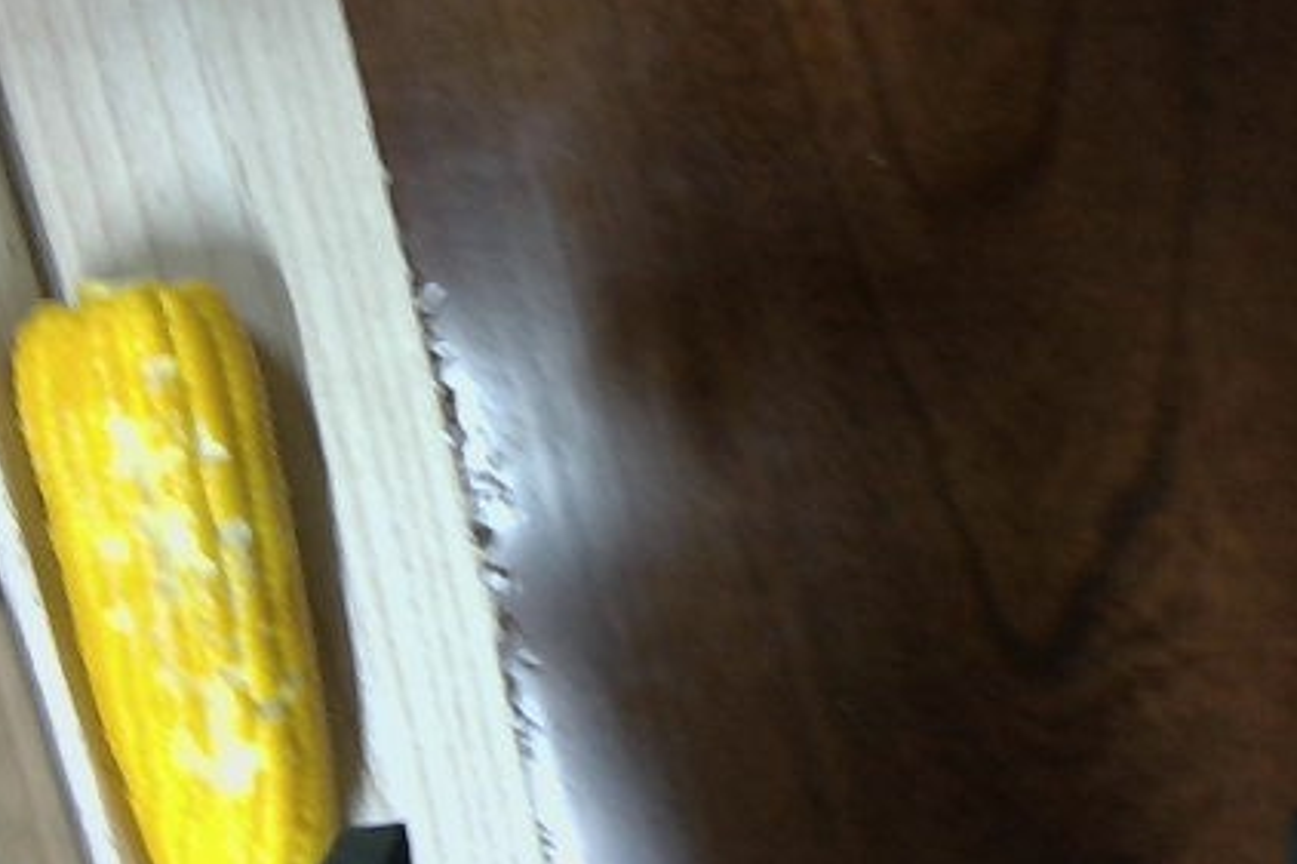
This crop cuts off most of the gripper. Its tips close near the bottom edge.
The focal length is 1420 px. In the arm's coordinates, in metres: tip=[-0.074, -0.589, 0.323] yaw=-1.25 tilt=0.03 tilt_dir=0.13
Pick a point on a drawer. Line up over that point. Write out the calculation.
Drawer: at (47, 63)
Going straight down, the gripper lands at: (794, 599)
Gap right in the image ≈ -0.172 m
Gap up in the image ≈ 0.111 m
Image right, in the arm's axes = (cos(yaw), sin(yaw)) = (cos(-1.25), sin(-1.25)) = (0.315, -0.949)
Image up, in the arm's axes = (-sin(yaw), cos(yaw)) = (0.949, 0.315)
Move = gap right * image right + gap up * image up = -0.172 * (0.315, -0.949) + 0.111 * (0.949, 0.315) = (0.051, 0.198) m
Goal = tip + move = (-0.074, -0.589) + (0.051, 0.198) = (-0.023, -0.391) m
Length of the move = sqrt(0.051^2 + 0.198^2) = 0.204 m
Already lined up (within 0.02 m)? 0.204 >= 0.02, so no
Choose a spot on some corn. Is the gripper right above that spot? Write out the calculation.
Corn: at (142, 401)
Going straight down, the gripper lands at: (794, 599)
Gap right in the image ≈ -0.136 m
Gap up in the image ≈ 0.035 m
Image right, in the arm's axes = (cos(yaw), sin(yaw)) = (cos(-1.25), sin(-1.25)) = (0.315, -0.949)
Image up, in the arm's axes = (-sin(yaw), cos(yaw)) = (0.949, 0.315)
Move = gap right * image right + gap up * image up = -0.136 * (0.315, -0.949) + 0.035 * (0.949, 0.315) = (-0.010, 0.140) m
Goal = tip + move = (-0.074, -0.589) + (-0.010, 0.140) = (-0.084, -0.449) m
Length of the move = sqrt((-0.010)^2 + 0.140^2) = 0.140 m
Lined up (within 0.02 m)? 0.140 >= 0.02, so no
